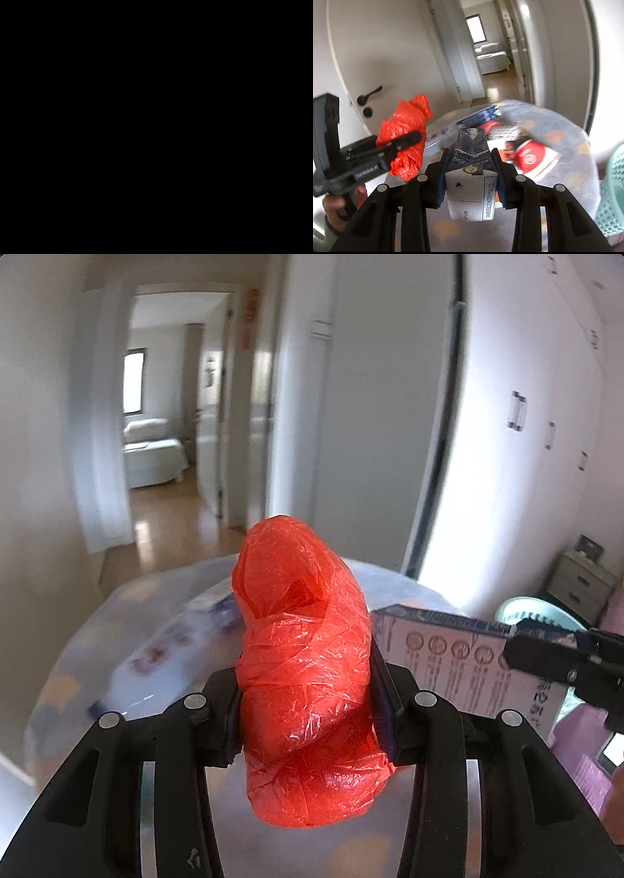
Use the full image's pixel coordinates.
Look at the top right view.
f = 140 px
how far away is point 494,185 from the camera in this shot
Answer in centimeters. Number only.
8.6
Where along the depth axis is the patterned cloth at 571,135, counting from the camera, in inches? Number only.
10.5
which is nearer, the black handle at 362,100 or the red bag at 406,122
red bag
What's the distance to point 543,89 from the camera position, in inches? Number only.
38.7
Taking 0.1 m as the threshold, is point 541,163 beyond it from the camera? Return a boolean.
true
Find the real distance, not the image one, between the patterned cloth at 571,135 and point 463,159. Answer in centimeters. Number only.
30.8
